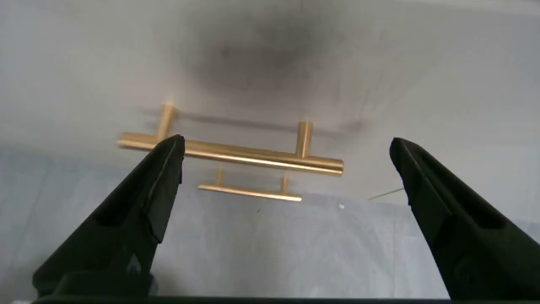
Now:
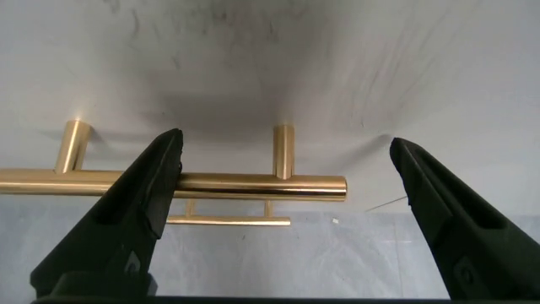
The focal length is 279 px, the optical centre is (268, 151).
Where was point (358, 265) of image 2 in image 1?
[356, 247]
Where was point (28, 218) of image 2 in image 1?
[79, 174]
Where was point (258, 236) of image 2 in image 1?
[271, 212]
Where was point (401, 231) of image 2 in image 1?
[399, 222]
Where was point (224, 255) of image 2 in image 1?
[241, 224]
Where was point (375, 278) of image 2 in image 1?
[371, 259]
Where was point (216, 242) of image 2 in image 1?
[234, 212]
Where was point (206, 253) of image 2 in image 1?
[225, 221]
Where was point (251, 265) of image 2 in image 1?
[263, 235]
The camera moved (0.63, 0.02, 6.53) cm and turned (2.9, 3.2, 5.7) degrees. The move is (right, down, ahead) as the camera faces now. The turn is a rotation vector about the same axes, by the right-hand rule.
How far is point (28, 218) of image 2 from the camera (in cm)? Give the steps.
Match in image 1: (79, 174)
Lens distortion: small
With the camera's turn undone = (79, 174) rotated by (-2.9, -3.2, -5.7) degrees = (58, 210)
Shift in x = 58 - 28 = 30 px
Pixels from centre = 58 - 268 = -210 px
Depth = (focal length × move right - pixels from centre × move ahead) / shift = (279 × 0.63 - (-210) × 6.53) / 30 = (175.77 - (-1371.3)) / 30 = 1547.07 / 30 = 51.6 cm
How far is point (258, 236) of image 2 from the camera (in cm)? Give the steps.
Match in image 1: (271, 212)
Lens distortion: small
With the camera's turn undone = (271, 212) rotated by (-2.9, -3.2, -5.7) degrees = (262, 227)
Shift in y = 227 - 236 = -9 px, too small to triangulate
Depth by eye ≈ 51.7 cm
